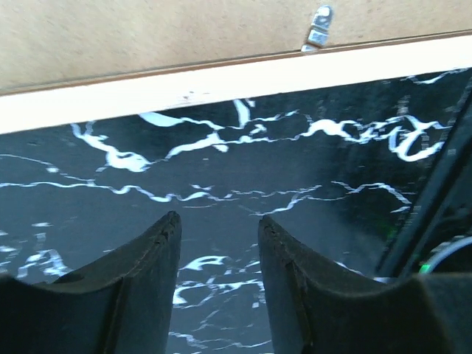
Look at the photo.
- approach-axis distance from the fingertips to the small metal clip at x=321, y=22: 2 inches
